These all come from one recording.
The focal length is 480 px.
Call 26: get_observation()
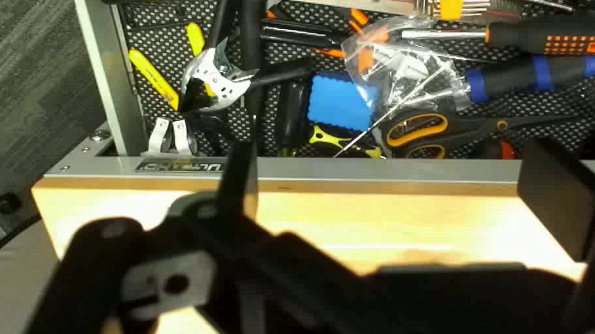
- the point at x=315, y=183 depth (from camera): 0.41 m
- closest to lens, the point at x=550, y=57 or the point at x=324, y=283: The point at x=324, y=283
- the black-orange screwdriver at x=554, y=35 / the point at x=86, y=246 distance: 0.40 m
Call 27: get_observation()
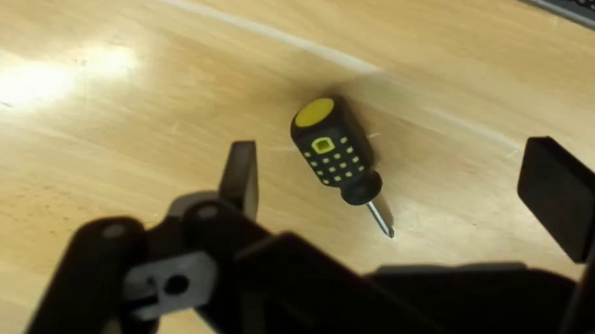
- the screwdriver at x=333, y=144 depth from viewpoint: 0.23 m
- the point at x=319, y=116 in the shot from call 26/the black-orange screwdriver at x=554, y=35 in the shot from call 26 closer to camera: The black-orange screwdriver at x=554, y=35 in the shot from call 26
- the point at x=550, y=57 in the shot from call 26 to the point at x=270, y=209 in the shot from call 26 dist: 0.28 m
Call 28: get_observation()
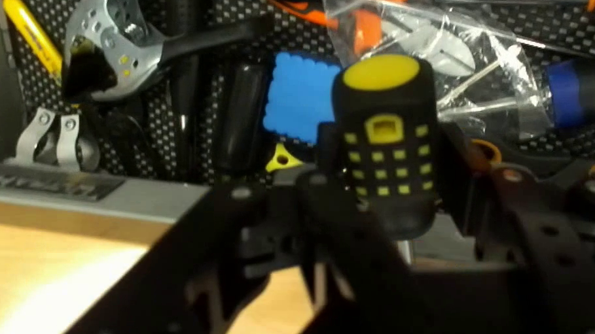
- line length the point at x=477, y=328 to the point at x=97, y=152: 0.32 m
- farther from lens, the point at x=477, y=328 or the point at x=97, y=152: The point at x=97, y=152
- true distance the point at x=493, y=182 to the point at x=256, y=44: 0.19 m
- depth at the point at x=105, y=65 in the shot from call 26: 0.47 m
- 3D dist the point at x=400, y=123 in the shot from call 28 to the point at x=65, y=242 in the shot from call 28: 0.17 m
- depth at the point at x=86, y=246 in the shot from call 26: 0.11 m
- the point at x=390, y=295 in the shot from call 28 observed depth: 0.08 m
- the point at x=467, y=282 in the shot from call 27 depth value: 0.09 m
